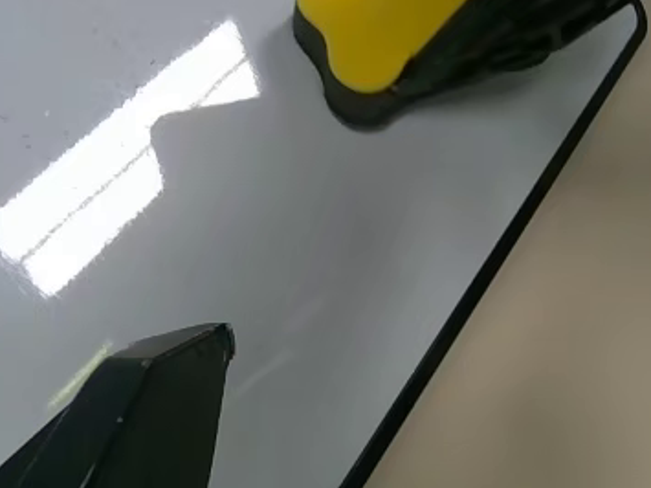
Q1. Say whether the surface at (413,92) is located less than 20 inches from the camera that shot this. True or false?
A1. true

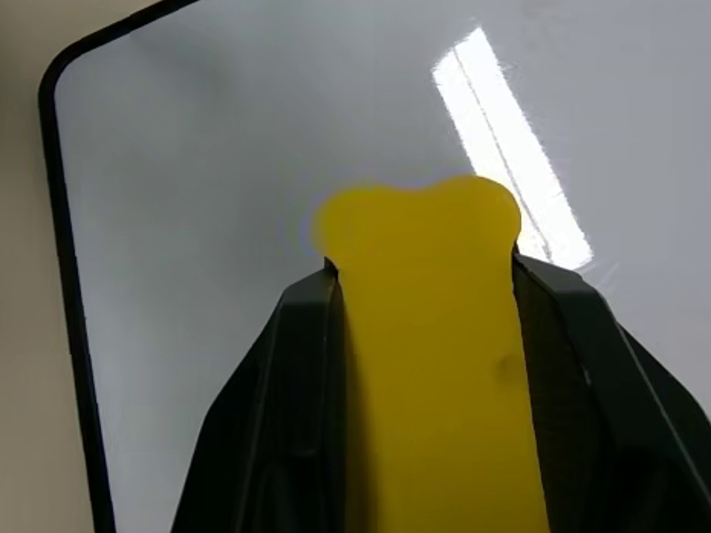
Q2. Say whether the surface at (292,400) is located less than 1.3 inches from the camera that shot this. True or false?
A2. false

